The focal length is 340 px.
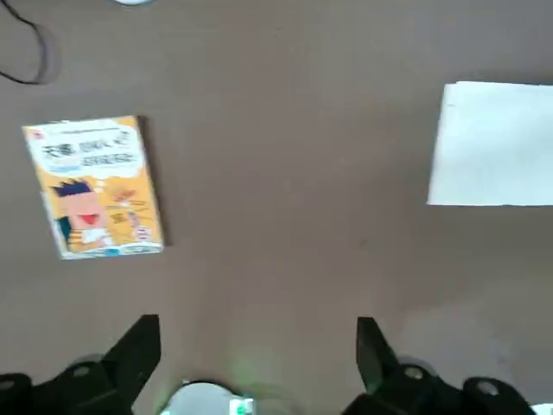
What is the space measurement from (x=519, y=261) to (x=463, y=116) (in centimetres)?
32.4

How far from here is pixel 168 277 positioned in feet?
2.084

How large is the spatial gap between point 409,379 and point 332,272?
56.7 cm

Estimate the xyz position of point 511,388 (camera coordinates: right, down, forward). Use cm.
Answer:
(6.4, 4.8, 9.1)

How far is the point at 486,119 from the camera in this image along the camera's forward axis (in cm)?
57.5

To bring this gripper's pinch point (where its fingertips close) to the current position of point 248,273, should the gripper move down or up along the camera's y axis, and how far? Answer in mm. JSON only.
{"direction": "down", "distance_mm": 67}

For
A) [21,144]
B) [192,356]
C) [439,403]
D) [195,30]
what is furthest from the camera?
[192,356]

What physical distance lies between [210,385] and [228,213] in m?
0.375

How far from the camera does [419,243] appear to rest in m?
0.642

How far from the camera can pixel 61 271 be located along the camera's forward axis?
2.039ft

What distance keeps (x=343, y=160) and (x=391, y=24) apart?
224mm

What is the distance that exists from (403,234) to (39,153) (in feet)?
2.105

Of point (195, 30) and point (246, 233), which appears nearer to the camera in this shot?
point (195, 30)

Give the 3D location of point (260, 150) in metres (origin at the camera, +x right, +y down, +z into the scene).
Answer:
(-0.030, -0.105, 0.574)

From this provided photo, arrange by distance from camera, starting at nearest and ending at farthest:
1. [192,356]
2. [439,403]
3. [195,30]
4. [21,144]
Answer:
[439,403] < [195,30] < [21,144] < [192,356]

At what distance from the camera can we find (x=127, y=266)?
24.59 inches

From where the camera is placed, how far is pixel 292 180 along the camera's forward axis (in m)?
0.593

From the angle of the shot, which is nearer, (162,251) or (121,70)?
(121,70)

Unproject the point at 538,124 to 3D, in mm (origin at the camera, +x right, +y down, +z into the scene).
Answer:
(456, -154, 582)

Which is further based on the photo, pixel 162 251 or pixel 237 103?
pixel 162 251

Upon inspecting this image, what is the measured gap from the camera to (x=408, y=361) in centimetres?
72.7

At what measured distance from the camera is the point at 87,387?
3.45 inches

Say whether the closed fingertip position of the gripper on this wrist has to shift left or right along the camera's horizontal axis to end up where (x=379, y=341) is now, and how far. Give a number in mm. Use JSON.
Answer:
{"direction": "right", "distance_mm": 44}

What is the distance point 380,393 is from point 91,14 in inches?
24.43

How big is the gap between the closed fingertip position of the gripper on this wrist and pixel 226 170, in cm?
45.0

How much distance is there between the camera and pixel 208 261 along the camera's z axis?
0.631 meters

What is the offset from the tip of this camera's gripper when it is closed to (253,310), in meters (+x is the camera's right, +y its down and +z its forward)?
(-0.040, 0.146, 0.512)
